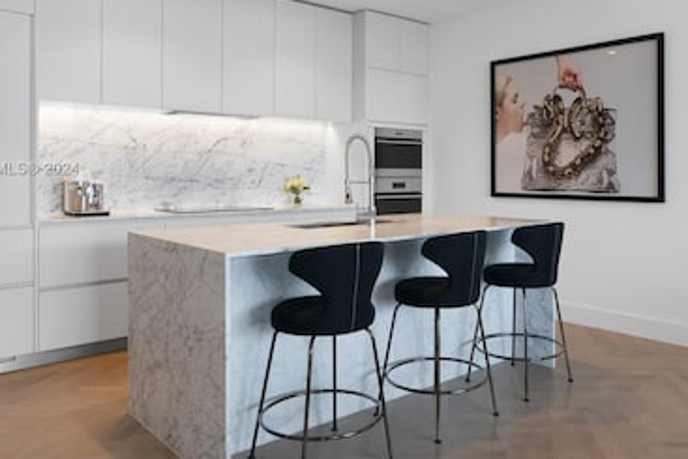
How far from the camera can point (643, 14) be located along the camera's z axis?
14.0ft

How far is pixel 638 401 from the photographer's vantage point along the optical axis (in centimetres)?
325

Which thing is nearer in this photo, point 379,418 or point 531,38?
point 379,418

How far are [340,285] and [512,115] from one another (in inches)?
129

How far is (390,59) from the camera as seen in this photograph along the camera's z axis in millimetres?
5817

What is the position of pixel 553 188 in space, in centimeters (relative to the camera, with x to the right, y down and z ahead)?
(165, -32, 499)

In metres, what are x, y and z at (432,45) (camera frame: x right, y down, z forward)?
(0.83, -1.74, 6.04)

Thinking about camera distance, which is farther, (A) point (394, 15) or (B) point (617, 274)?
(A) point (394, 15)

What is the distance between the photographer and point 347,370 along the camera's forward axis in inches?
131

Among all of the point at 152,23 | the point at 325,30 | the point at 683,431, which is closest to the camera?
the point at 683,431

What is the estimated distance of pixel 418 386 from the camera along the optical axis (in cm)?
359

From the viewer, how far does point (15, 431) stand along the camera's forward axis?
331 cm

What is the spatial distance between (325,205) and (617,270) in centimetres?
263

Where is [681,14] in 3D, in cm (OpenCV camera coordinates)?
(225, -144, 402)

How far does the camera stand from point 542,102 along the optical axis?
4995mm

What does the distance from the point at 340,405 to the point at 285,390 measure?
13.2 inches

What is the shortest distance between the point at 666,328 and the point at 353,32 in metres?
3.56

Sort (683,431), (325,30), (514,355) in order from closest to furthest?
(683,431), (514,355), (325,30)

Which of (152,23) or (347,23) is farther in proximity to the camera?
(347,23)

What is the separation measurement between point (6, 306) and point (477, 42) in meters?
3.96

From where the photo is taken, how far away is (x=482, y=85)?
5538 millimetres

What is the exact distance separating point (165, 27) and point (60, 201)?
4.59 ft

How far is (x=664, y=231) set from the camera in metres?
4.29
